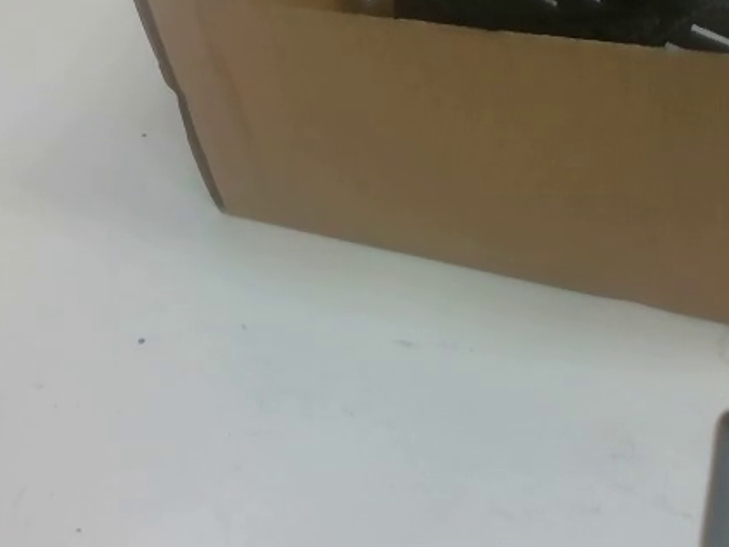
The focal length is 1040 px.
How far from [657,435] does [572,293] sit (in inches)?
3.08

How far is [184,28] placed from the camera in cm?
41.9

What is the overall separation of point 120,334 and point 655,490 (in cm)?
23.9

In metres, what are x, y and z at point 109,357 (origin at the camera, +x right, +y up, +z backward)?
(-0.110, -0.036, -0.453)

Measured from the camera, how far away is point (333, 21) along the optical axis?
0.379 m

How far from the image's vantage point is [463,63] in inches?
14.35

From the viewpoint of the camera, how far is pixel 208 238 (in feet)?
1.637

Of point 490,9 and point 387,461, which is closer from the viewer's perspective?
point 387,461

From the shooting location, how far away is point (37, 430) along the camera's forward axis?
43.2 centimetres

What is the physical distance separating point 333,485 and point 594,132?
15.7 cm

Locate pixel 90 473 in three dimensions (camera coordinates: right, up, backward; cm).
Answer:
(-10.7, -7.8, -40.9)

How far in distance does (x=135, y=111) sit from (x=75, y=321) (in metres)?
0.163

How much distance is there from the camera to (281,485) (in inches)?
15.14

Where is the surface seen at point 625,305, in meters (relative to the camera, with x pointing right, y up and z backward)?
(0.104, -0.013, -0.413)

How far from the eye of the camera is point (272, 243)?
48.6 centimetres

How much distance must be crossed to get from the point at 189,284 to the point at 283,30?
0.136 metres

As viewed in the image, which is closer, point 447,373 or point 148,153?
point 447,373

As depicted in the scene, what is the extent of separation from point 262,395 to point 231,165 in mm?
114

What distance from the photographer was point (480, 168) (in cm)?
40.0

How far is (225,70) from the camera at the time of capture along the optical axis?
426 millimetres
